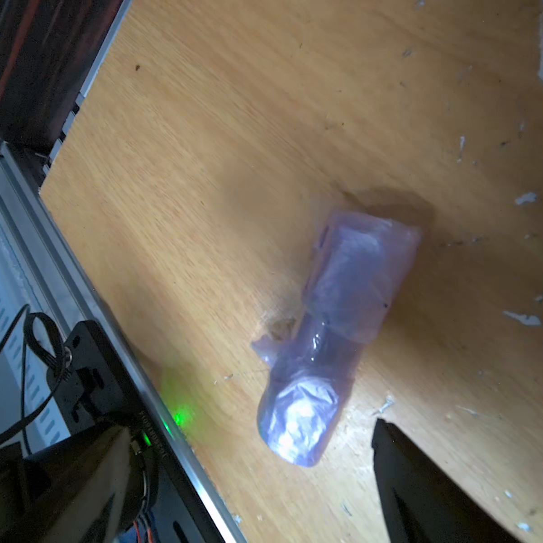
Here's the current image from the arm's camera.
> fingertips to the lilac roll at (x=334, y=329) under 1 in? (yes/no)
No
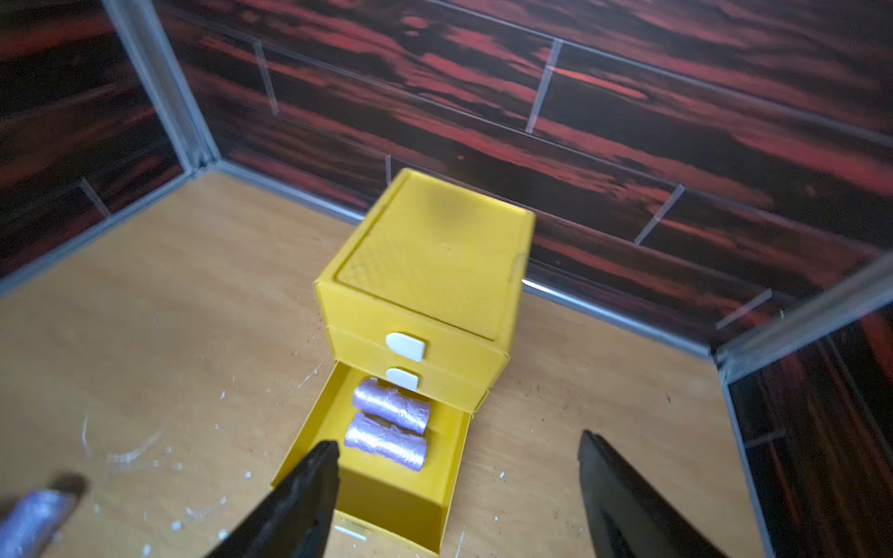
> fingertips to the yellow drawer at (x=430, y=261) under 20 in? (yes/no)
Yes
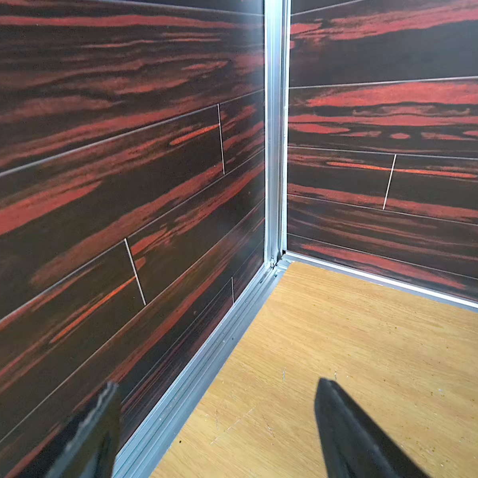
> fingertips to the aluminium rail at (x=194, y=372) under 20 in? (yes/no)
Yes
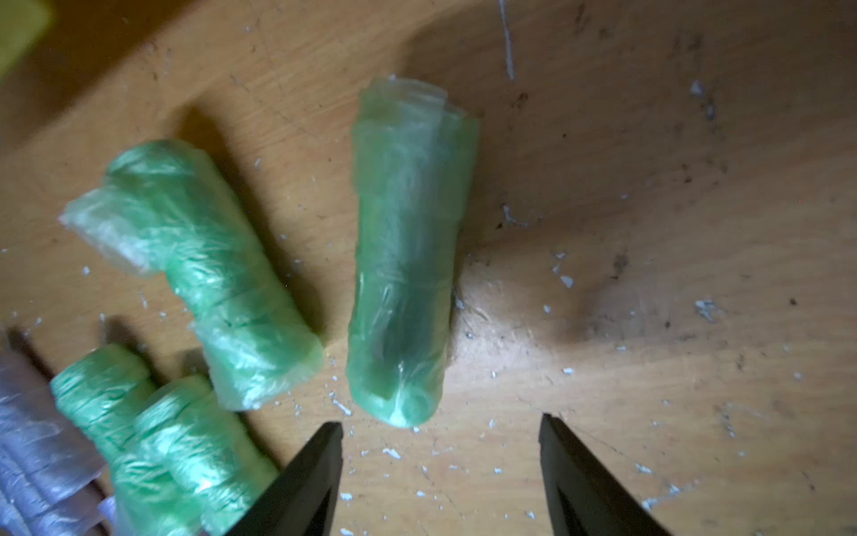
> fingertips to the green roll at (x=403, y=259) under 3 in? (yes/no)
Yes
